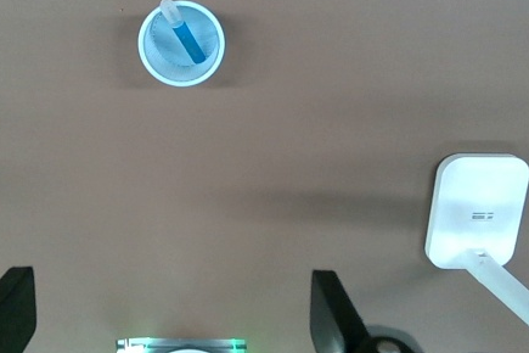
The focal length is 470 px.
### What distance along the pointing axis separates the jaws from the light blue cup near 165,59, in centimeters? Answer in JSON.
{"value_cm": 43.1}

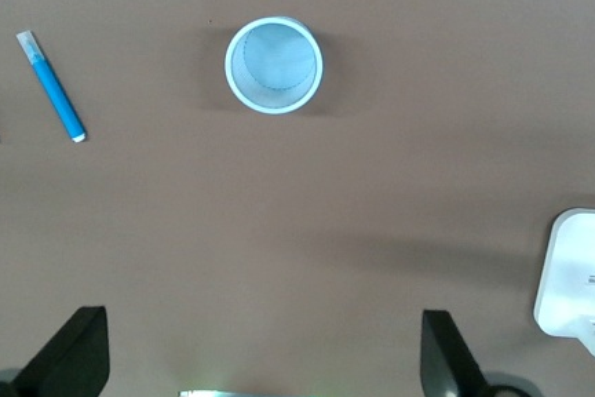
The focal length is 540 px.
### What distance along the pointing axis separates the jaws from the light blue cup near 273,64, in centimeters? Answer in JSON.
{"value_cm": 43.0}

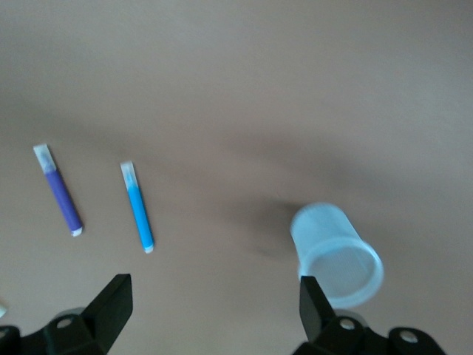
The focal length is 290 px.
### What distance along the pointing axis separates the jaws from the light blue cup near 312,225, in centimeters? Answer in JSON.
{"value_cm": 19.0}

